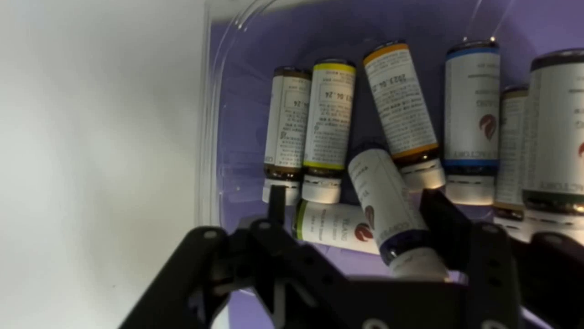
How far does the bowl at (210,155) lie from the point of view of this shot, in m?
approx. 0.228 meters
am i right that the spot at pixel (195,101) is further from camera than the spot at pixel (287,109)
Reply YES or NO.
YES
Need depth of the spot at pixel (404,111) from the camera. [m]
approx. 0.170 meters
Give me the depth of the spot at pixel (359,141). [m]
approx. 0.192 meters
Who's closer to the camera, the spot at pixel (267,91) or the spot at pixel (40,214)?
the spot at pixel (267,91)
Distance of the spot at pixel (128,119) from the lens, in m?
approx. 0.250 meters
